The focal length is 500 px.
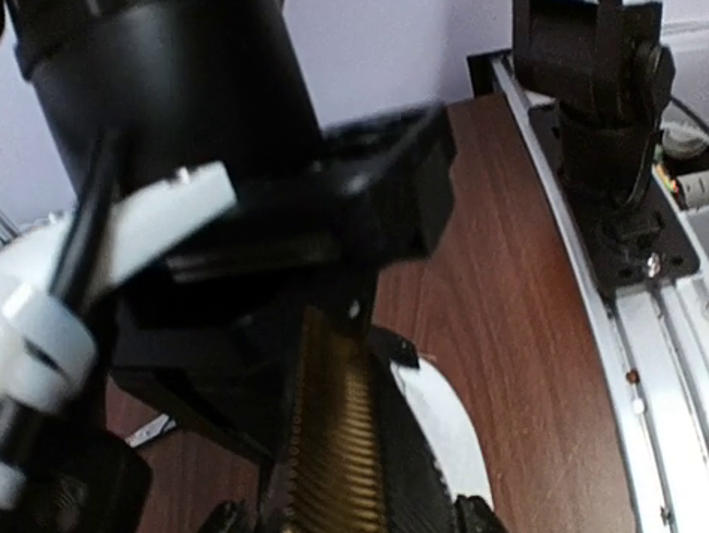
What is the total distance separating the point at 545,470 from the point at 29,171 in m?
0.710

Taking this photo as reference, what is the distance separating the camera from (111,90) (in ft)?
0.251

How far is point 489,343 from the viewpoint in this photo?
0.938 feet

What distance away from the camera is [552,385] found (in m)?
0.256

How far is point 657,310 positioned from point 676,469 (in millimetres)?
97

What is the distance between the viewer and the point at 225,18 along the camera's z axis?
80 mm

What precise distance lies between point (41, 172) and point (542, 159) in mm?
635

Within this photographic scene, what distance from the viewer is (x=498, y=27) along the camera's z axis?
46.0 centimetres

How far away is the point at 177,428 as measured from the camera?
0.317 meters

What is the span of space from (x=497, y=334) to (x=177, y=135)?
24.5 centimetres

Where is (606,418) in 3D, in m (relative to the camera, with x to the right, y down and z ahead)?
(0.132, 0.079, 0.233)

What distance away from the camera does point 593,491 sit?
212 mm

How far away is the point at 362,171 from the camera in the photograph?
0.260 feet

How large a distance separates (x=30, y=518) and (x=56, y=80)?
0.073 meters

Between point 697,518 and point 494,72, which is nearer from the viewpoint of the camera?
point 697,518

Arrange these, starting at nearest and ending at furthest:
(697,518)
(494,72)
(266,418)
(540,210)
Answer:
(266,418) → (697,518) → (540,210) → (494,72)

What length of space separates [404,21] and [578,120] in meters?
0.246

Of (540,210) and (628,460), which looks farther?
(540,210)

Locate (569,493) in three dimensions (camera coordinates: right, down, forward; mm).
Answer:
(106, 111, 216)

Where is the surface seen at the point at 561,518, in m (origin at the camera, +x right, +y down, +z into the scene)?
(0.101, 0.122, 0.209)

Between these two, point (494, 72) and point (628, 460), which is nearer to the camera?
point (628, 460)

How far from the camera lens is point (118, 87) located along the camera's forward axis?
0.076m

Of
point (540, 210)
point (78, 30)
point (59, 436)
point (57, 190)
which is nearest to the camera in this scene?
point (59, 436)
